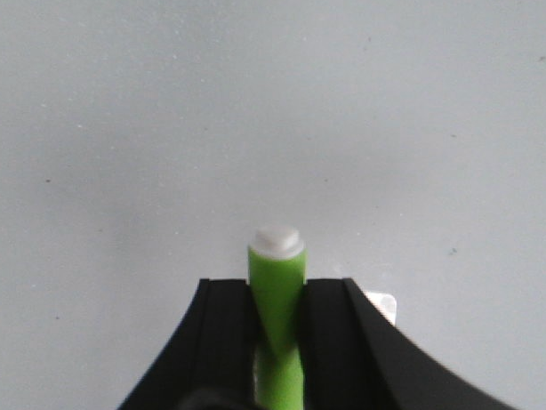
Judging by depth only, is the point at (485,129) nearer to the viewer than the point at (162,393)? Reply YES or NO.
NO.
depth from camera for the point at (440,371)
No need to be exact. Use a full sentence.
In this image, the depth of the point at (440,371) is roughly 8 cm.
What's the distance from my viewpoint to the point at (311,273)? No need to be exact. Use a full sentence.
The z-distance from the camera to the point at (311,273) is 19 cm.
Guess how far the point at (9,150) is from the lens. No need to be exact. Use a full sentence.
As far as I can tell, the point at (9,150) is 18 cm from the camera.
Please report the distance between the lens and the point at (158,68). No need to be exact. Use a full sentence.
The depth of the point at (158,68) is 18 cm.
What distance separates the point at (76,52) from the point at (311,273)? No need to be exact. Use a full sentence.
A straight line from the point at (76,52) to the point at (311,273) would be 13 cm long.
Is the point at (76,52) out past 40 cm from the camera? Reply YES or NO.
NO.
